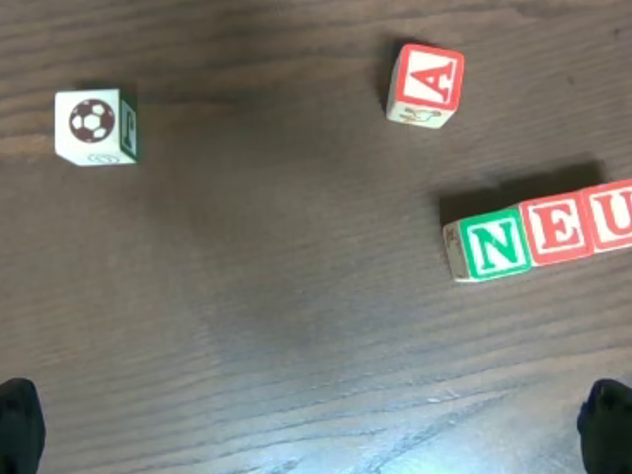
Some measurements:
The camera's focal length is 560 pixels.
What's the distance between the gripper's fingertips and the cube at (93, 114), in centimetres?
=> 20.6
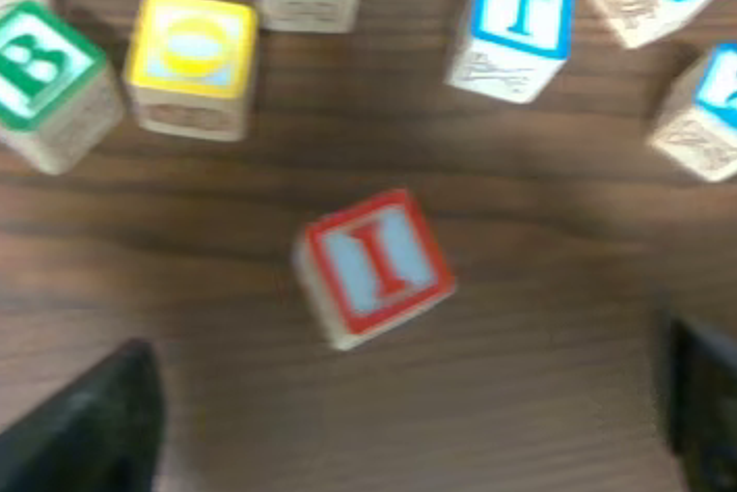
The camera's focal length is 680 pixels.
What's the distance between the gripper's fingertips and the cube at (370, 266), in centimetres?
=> 7.5
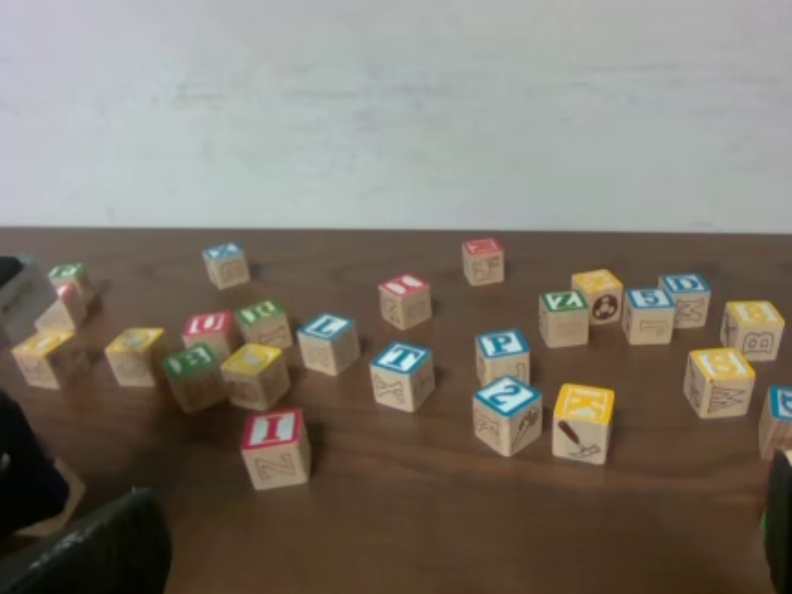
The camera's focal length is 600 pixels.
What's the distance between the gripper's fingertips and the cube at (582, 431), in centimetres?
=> 23.9
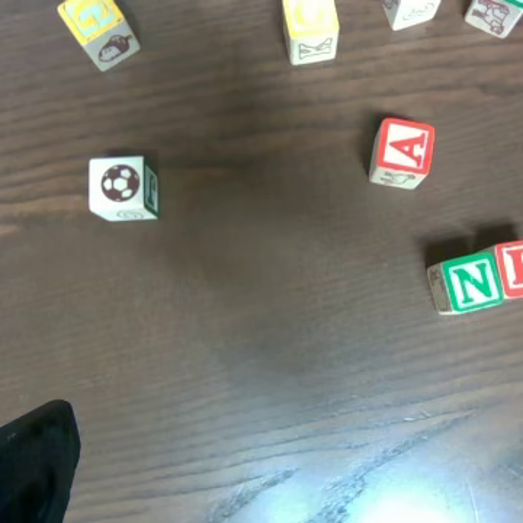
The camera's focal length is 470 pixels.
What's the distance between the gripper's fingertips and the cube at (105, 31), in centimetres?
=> 26.6
